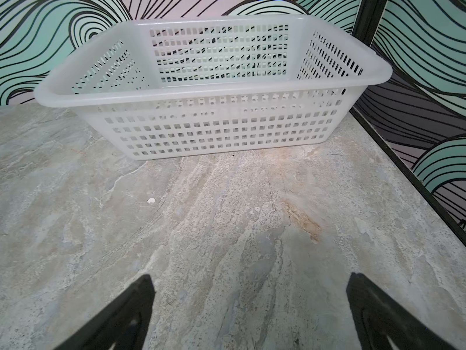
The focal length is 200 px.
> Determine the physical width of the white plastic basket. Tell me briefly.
Just about 328 mm.
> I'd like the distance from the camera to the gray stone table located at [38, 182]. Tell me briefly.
Somewhere near 238 mm.
